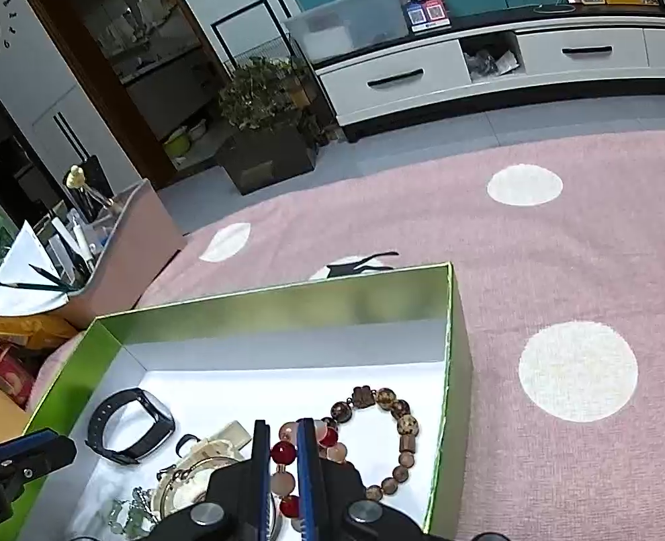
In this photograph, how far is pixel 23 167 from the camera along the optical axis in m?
3.044

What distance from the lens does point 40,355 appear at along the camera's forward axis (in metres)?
0.431

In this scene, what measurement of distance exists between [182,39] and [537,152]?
3981mm

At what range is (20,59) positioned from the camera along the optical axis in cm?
190.0

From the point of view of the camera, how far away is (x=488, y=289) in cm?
26.9

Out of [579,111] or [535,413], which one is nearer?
[535,413]

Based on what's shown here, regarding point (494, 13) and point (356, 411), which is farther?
point (494, 13)

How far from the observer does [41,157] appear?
244.8 centimetres

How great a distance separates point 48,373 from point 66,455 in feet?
0.808

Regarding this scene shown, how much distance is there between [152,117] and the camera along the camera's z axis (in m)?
2.788

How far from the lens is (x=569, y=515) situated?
14.1 centimetres

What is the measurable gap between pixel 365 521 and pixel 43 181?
165.53 inches

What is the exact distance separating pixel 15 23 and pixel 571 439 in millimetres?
3130

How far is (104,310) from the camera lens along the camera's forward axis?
16.06 inches

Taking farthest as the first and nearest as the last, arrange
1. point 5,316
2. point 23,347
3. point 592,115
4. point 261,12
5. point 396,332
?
point 261,12, point 592,115, point 23,347, point 5,316, point 396,332

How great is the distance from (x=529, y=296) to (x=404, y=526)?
221mm

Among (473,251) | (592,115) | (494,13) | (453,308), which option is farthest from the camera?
(494,13)

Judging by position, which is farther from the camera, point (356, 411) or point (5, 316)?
point (5, 316)

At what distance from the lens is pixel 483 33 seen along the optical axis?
1.395 m

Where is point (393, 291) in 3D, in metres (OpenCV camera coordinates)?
(0.031, 0.010, 0.208)

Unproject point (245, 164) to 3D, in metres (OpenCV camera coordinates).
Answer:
(-0.371, -0.473, 1.756)

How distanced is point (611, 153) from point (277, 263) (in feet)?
1.182

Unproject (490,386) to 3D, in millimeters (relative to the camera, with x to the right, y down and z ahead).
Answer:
(89, 61, 213)
